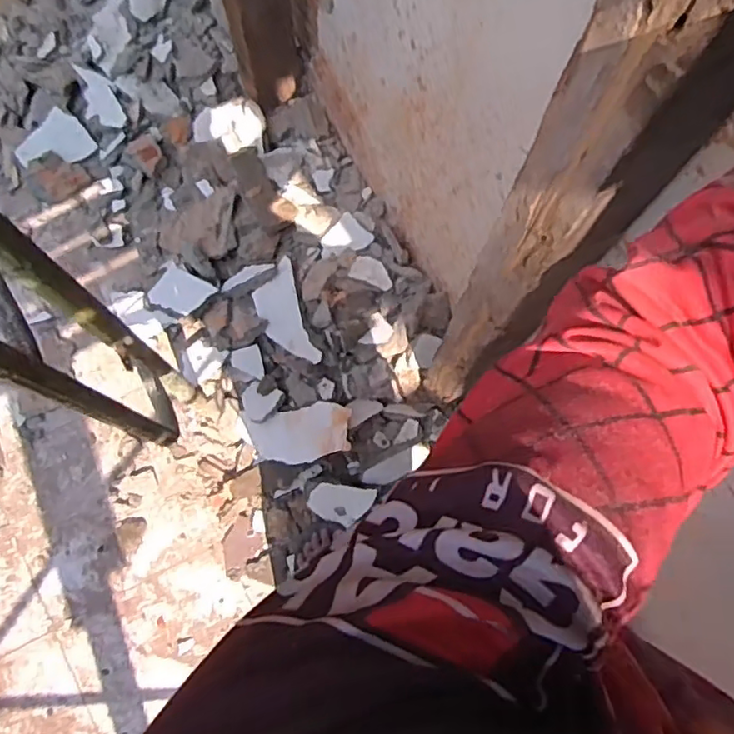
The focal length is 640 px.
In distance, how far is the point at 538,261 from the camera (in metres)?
0.659

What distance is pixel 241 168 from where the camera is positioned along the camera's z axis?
148.1 cm

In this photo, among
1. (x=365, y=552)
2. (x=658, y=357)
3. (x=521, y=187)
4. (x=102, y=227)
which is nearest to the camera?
(x=365, y=552)

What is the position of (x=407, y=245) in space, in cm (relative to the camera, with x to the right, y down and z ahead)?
(8.4, -25.8, 139.8)

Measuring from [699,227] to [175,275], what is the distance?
126.6cm

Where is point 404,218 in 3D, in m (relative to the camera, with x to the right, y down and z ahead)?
(0.075, -0.307, 1.367)

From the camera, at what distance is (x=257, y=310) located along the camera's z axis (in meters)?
1.395

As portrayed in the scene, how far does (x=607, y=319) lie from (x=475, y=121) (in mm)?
732

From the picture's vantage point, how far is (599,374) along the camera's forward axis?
25.0 cm

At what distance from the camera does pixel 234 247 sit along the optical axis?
56.67 inches

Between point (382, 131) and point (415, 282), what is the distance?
0.312 meters

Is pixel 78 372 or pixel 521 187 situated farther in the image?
pixel 78 372

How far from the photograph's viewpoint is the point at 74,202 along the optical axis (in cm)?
151.4

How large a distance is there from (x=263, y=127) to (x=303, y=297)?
17.05 inches

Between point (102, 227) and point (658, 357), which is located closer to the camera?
point (658, 357)

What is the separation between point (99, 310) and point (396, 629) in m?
0.752

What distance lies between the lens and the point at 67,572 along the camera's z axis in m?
1.306

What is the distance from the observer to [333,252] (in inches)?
55.91

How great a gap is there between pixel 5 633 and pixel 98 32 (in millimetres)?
1396

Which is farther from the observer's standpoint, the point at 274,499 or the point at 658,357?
the point at 274,499

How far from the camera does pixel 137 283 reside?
4.984 feet

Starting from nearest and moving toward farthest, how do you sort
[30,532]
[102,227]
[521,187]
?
[521,187]
[30,532]
[102,227]

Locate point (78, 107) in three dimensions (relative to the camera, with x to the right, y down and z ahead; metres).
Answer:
(-0.694, -0.618, 1.544)
